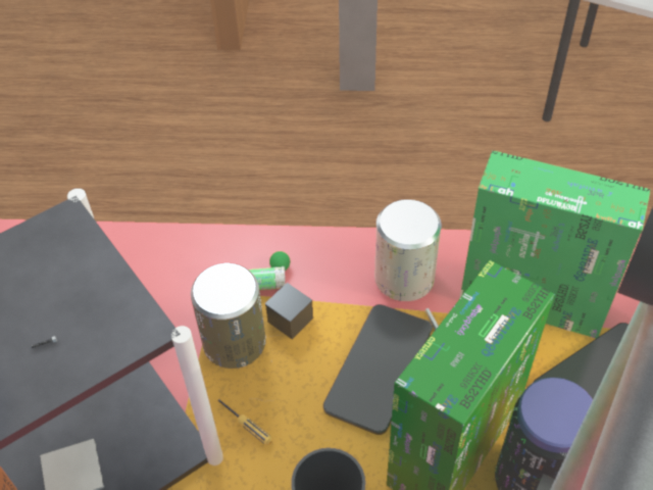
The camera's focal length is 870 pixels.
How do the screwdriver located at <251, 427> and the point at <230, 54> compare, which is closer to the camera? screwdriver located at <251, 427>
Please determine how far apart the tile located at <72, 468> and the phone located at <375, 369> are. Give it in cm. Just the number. 34.3
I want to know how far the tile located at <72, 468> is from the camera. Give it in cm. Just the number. 91.3
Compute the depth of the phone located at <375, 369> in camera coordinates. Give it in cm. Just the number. 98.8
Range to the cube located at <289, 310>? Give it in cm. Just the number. 100.3
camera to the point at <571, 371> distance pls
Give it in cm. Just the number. 98.1
